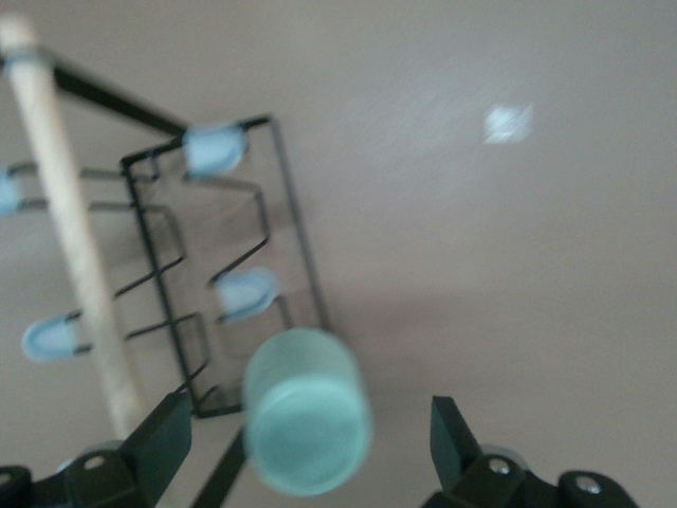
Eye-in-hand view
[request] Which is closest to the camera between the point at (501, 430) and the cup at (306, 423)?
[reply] The cup at (306, 423)
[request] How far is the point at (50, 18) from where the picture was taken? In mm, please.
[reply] Approx. 337 millimeters
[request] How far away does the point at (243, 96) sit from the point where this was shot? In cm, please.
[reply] Approx. 33.1 centimeters
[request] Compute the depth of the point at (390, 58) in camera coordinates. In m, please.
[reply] Approx. 0.318 meters
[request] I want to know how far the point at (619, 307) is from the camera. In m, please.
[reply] Approx. 0.322 meters
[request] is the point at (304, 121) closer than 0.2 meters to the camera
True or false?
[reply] False
